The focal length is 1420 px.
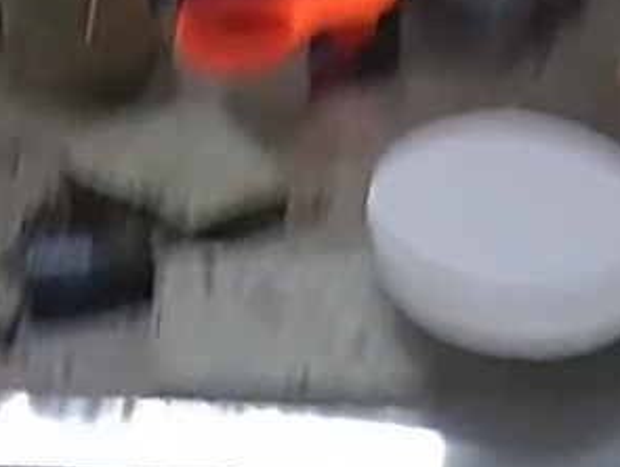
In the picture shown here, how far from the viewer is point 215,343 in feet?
2.415

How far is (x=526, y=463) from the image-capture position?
69.7cm

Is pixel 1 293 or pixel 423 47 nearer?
pixel 1 293

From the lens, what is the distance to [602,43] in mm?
1015

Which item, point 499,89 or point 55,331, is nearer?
point 55,331

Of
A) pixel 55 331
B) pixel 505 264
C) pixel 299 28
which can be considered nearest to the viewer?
pixel 505 264

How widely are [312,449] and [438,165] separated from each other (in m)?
0.163

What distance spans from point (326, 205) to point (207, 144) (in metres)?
0.086

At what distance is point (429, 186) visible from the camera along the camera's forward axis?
0.739 m

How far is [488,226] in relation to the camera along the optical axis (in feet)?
2.356

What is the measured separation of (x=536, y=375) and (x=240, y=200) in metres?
0.212

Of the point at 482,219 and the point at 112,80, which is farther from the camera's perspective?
the point at 112,80

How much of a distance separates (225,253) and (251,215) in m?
0.064

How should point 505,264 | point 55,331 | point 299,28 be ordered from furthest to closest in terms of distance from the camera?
point 299,28 → point 55,331 → point 505,264

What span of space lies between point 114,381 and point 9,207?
0.537 feet

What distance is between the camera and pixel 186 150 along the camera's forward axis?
838 mm

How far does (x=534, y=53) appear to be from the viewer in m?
0.997

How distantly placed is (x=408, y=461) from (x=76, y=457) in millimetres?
163

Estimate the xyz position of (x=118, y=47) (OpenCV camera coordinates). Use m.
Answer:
(-0.126, -0.123, 0.934)

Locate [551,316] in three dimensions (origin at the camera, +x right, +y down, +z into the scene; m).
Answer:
(0.113, 0.039, 0.674)

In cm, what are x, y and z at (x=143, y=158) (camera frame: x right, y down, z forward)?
(-9.7, -4.4, 82.9)

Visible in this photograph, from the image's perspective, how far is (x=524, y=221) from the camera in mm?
717

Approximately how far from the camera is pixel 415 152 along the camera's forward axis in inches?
29.80
